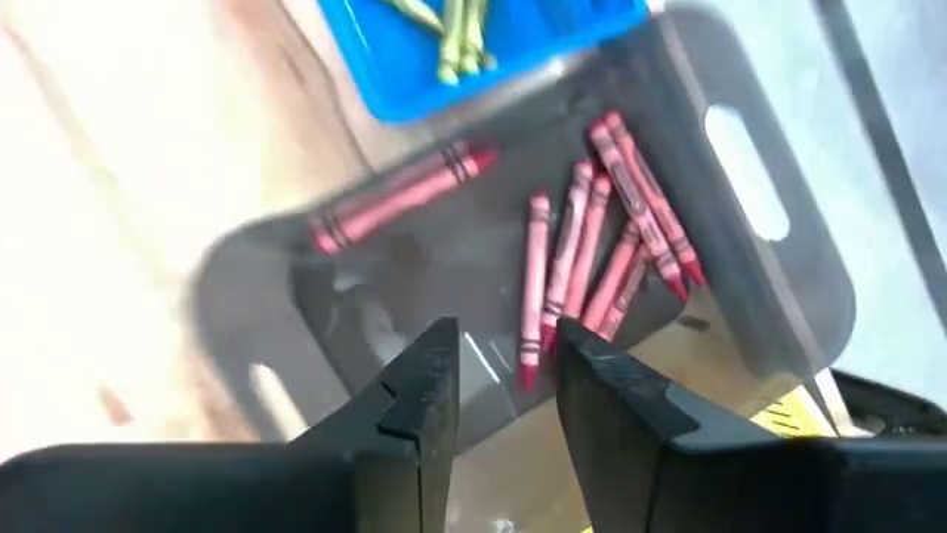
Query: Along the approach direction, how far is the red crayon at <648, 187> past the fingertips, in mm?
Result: Around 130 mm.
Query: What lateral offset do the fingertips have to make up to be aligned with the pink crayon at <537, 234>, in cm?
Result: 2.1 cm right.
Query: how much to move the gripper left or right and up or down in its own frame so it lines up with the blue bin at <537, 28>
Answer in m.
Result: 0.021 m right, 0.080 m up.
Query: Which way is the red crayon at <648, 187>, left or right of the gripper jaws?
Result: Right.
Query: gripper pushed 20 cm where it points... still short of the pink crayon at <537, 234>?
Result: No.
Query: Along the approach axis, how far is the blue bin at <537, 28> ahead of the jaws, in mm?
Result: Around 157 mm.
